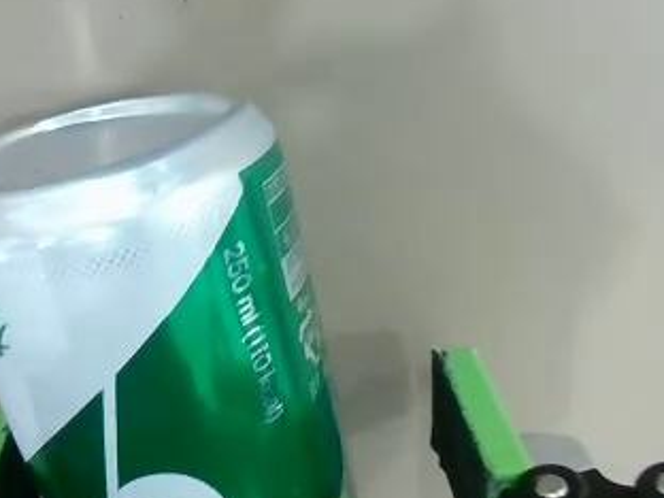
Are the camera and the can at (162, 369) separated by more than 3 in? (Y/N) Y
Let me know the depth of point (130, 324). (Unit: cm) 9.8 cm
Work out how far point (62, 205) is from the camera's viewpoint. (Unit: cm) 9.4 cm
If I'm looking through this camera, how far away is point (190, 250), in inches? 3.9 in
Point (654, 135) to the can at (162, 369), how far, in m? 0.116 m
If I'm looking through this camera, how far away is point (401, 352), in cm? 16.1 cm
